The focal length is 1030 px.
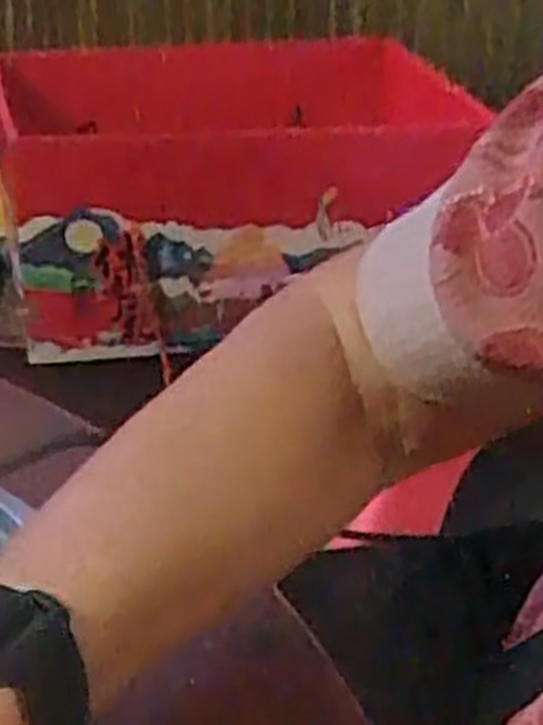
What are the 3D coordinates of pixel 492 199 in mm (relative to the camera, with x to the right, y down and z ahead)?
(59, -43, 294)

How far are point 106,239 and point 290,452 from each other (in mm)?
511

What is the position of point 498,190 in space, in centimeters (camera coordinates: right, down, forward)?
(6.1, -4.5, 29.4)

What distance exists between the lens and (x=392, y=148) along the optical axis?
0.838 meters

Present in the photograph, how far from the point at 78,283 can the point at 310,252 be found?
0.186m

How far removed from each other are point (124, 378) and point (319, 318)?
0.557 meters

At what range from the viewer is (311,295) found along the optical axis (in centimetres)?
33.2

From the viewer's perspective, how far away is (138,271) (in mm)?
810

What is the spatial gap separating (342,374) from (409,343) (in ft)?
0.077

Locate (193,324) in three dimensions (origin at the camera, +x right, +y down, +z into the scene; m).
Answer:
(-0.064, -0.029, 0.850)

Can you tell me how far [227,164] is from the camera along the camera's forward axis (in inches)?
31.57

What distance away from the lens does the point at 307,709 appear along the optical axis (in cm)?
36.1

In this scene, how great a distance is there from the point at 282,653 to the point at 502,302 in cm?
16.4

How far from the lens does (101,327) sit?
0.832 meters

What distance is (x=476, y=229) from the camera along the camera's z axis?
294 mm

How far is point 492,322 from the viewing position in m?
0.291

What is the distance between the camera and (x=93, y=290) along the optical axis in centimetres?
81.0
